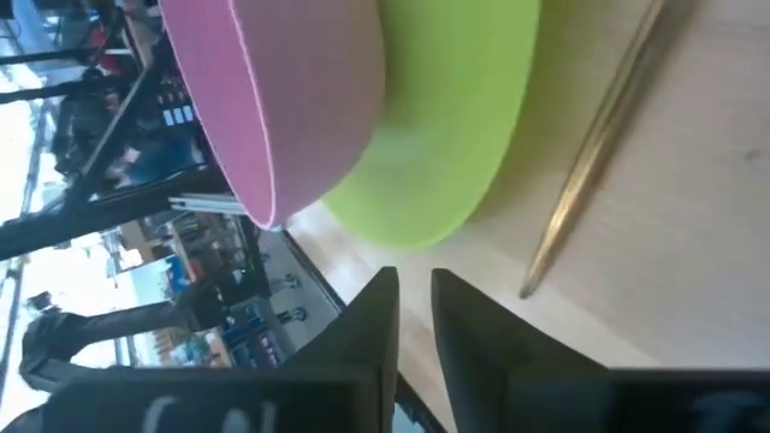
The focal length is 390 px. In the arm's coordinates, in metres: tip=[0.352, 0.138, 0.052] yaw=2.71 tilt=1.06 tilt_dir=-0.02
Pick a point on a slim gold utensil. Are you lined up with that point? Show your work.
Slim gold utensil: pixel (596, 156)
Going straight down, the gripper lands at: (563, 208)
Offset right in the image ≈ 0.002 m
Offset up in the image ≈ 0.022 m
Image right, in the arm's axes = (cos(yaw), sin(yaw)) = (cos(2.71), sin(2.71)) = (-0.908, 0.418)
Image up, in the arm's axes = (-sin(yaw), cos(yaw)) = (-0.418, -0.908)
Move = offset right × image right + offset up × image up = 0.002 × (-0.908, 0.418) + 0.022 × (-0.418, -0.908) = (-0.011, -0.019) m
New position = tip + move = (0.352, 0.138) + (-0.011, -0.019) = (0.341, 0.119) m
Length of the move = √((-0.011)² + (-0.019)²) = 0.022 m
Lined up (within 0.02 m)? 0.022 ≥ 0.02, so no
